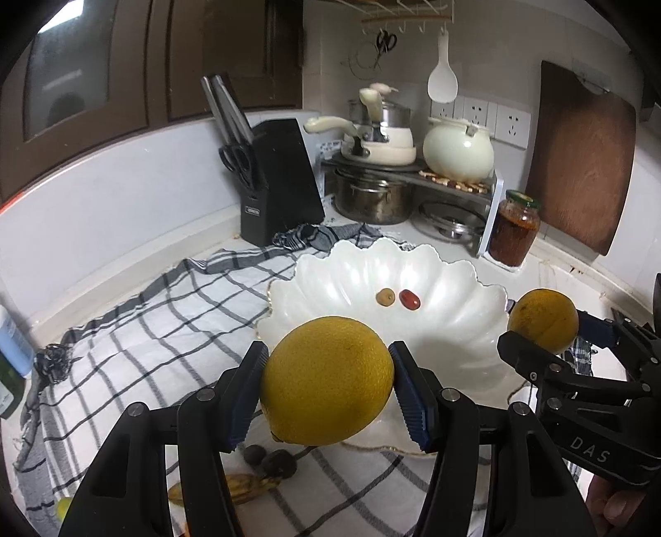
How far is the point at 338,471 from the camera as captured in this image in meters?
0.174

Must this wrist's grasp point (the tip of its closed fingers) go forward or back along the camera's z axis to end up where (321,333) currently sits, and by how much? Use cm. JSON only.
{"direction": "back", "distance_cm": 3.3}

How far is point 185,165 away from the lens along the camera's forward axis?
0.372 metres

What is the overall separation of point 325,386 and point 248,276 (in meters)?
0.338

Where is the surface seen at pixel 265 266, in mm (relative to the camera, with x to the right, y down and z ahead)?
(-103, -23, 416)

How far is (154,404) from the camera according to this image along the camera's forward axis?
8.20 inches

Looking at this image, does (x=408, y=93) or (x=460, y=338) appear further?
(x=408, y=93)

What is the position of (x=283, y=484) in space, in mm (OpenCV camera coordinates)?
(-38, 173, 162)

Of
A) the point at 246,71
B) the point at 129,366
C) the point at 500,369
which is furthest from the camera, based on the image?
the point at 246,71

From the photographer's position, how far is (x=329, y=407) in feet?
0.267

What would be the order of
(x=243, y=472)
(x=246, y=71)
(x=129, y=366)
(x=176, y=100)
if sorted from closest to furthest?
(x=243, y=472)
(x=129, y=366)
(x=176, y=100)
(x=246, y=71)

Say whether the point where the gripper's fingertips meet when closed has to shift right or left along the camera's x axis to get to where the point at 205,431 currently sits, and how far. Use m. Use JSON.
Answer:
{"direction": "left", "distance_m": 0.033}

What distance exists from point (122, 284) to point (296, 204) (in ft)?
1.185

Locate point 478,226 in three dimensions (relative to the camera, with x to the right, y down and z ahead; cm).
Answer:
(31.3, -11.1, 45.2)

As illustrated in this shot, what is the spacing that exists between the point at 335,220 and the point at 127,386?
20.18 inches

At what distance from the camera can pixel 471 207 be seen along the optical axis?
55.2 cm

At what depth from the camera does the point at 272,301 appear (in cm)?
25.8

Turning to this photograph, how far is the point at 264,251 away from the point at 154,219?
0.218m

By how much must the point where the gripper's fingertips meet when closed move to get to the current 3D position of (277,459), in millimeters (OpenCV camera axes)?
(-40, 110, 34)

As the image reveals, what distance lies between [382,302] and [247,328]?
0.180 metres

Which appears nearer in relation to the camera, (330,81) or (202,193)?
(202,193)

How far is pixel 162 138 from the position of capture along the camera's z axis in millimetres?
314

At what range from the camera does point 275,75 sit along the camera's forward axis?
0.464m

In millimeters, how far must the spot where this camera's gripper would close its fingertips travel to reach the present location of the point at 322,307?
184

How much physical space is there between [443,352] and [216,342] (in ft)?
0.905

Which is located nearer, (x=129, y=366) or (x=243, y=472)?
(x=243, y=472)

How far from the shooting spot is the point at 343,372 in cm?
8.6
